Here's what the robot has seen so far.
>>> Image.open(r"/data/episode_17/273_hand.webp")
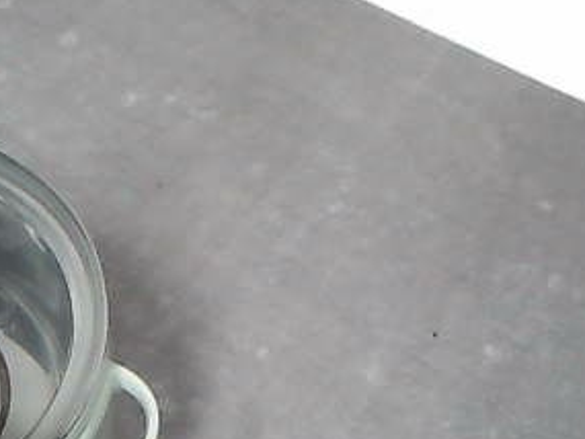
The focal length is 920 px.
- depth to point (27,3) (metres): 0.768
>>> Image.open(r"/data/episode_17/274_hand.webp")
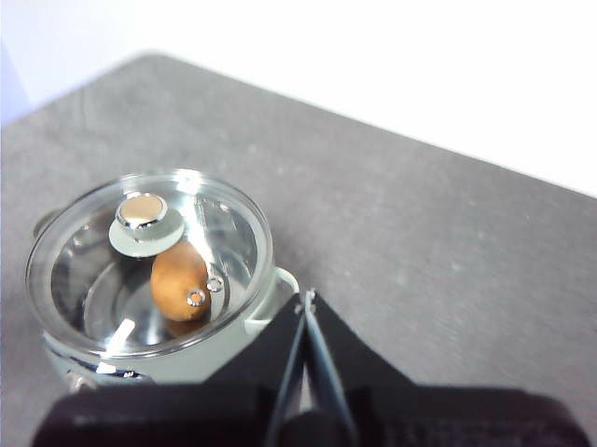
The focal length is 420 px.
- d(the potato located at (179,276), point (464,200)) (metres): 0.485
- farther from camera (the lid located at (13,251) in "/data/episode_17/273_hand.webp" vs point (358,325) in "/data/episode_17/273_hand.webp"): point (358,325) in "/data/episode_17/273_hand.webp"
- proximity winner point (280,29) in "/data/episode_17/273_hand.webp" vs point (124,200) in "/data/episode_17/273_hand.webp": point (124,200) in "/data/episode_17/273_hand.webp"
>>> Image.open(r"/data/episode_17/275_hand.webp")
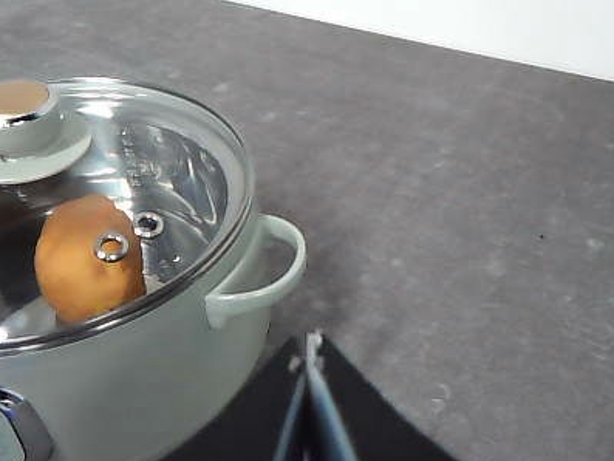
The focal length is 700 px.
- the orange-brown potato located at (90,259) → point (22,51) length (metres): 0.526
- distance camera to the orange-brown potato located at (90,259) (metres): 0.398
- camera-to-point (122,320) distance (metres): 0.324
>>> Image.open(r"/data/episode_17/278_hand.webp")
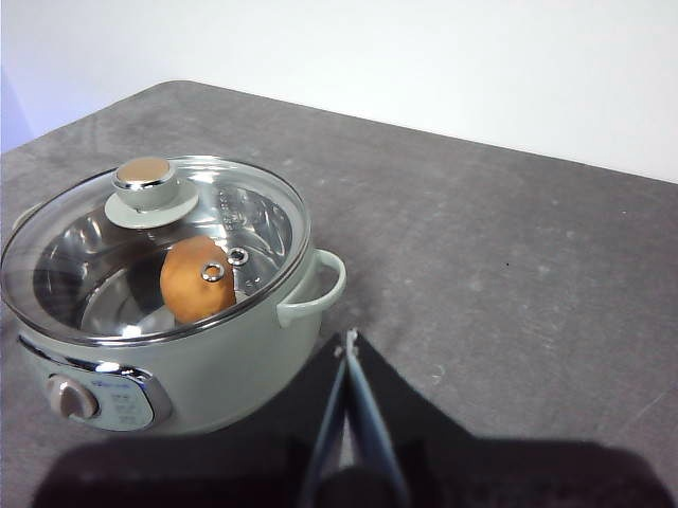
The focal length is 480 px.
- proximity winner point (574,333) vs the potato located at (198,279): potato located at (198,279)
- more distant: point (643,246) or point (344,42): point (344,42)
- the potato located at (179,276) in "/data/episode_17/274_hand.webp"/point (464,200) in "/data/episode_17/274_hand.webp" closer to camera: potato located at (179,276) in "/data/episode_17/274_hand.webp"
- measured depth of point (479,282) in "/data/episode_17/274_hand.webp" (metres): 0.591
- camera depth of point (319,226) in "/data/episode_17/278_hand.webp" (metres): 0.626
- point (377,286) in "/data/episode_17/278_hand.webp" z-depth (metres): 0.538
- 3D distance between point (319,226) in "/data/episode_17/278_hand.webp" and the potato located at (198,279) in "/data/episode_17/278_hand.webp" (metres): 0.252
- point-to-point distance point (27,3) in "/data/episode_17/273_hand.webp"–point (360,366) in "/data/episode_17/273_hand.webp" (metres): 0.411
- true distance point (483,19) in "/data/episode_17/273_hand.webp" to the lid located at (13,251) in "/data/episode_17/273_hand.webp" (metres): 0.484
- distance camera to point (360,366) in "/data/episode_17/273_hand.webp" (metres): 0.614
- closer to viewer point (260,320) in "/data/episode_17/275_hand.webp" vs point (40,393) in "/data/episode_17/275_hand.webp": point (40,393) in "/data/episode_17/275_hand.webp"
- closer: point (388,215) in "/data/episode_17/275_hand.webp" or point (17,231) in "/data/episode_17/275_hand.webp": point (17,231) in "/data/episode_17/275_hand.webp"
